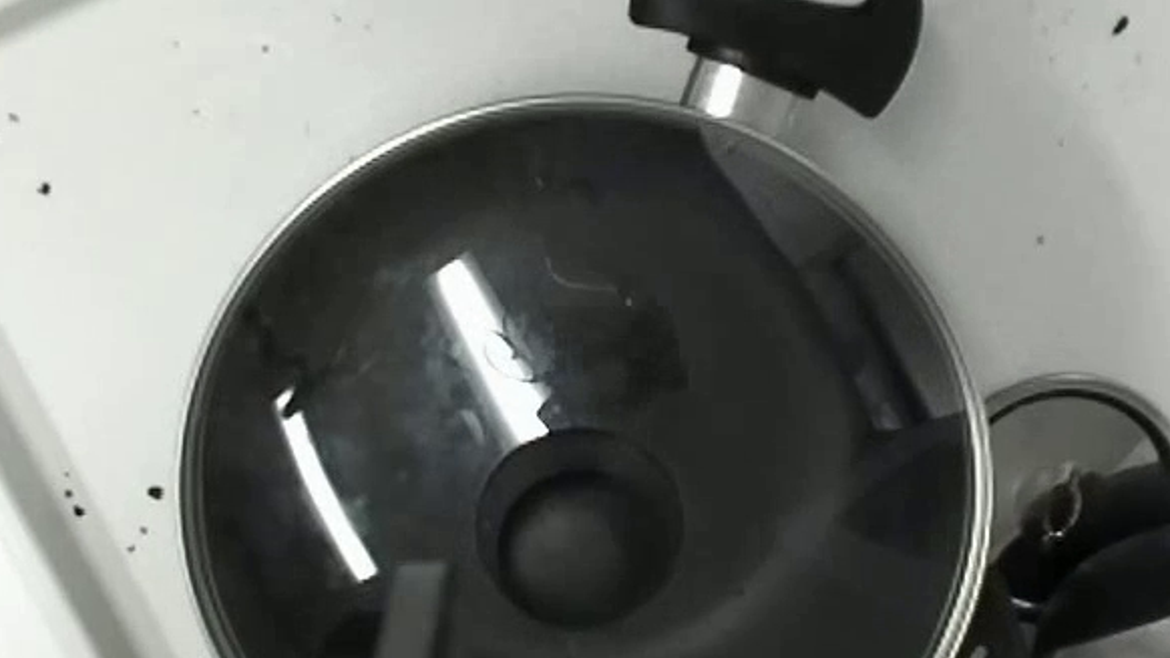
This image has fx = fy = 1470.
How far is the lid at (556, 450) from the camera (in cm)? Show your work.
True size ≈ 24.9 cm
Endpoints: (225, 313), (966, 621)
Size in the image = √((966 − 225)² + (621 − 313)²) = 802 px
Distance from the camera = focal length × true size / size in the image = 1470 × 24.9 / 802 = 45.6 cm
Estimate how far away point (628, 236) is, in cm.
46.7
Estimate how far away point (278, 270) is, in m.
0.462
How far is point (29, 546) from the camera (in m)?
0.572
